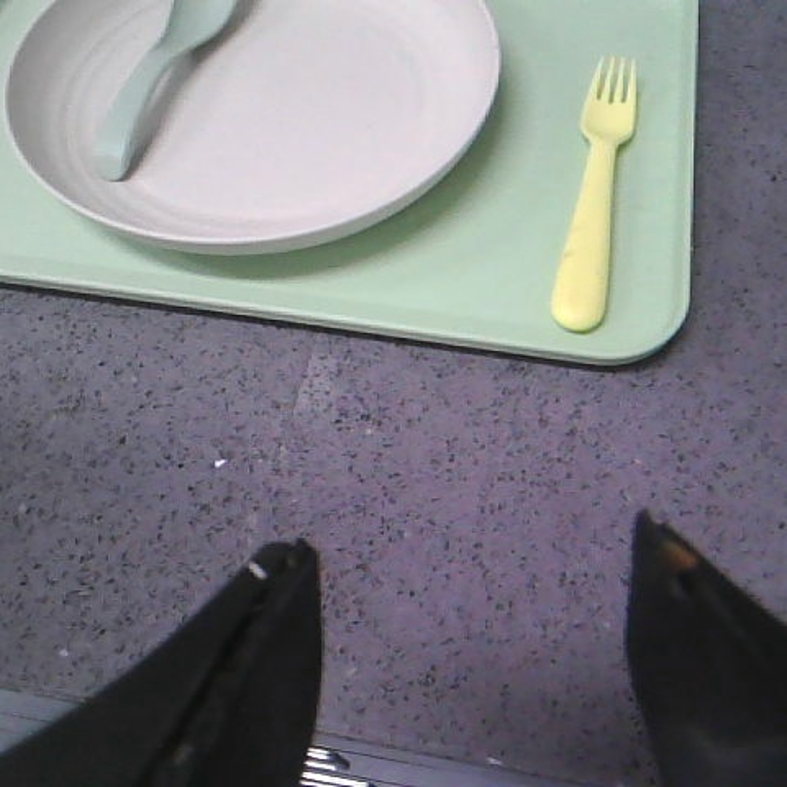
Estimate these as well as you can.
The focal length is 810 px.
Input: left or right of the jaws: the plate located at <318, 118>
(1) right
(2) left
Output: (2) left
Input: How far must the end effector move forward until its tips are level with the plate?
(1) 93 centimeters
(2) 31 centimeters
(3) 53 centimeters
Output: (2) 31 centimeters
Input: Move the end effector until it points at the pale green spoon — how far in each direction, sideways and vertical?
(1) right 16 centimeters / down 4 centimeters
(2) left 16 centimeters / up 4 centimeters
(3) right 16 centimeters / up 4 centimeters
(4) left 16 centimeters / down 4 centimeters
Output: (2) left 16 centimeters / up 4 centimeters
Input: If I'm looking through this camera, how far away is the fork located at <610, 107>?
(1) 39 centimeters
(2) 78 centimeters
Output: (1) 39 centimeters
Input: Given the gripper's current pointing direction, how far ahead of the fingertips is the pale green spoon?
(1) 92 centimeters
(2) 15 centimeters
(3) 50 centimeters
(4) 27 centimeters
Output: (4) 27 centimeters
Input: How deep is the green tray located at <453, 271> relative to the fingertips, in the gripper's pointing direction?
(1) 24 centimeters
(2) 15 centimeters
Output: (1) 24 centimeters
Input: In image terms, is the fork located at <610, 107> left of the end effector?
(1) No
(2) Yes
Output: (1) No
Input: in gripper frame, up/down to the plate?
(1) up 5 centimeters
(2) down 5 centimeters
Output: (1) up 5 centimeters
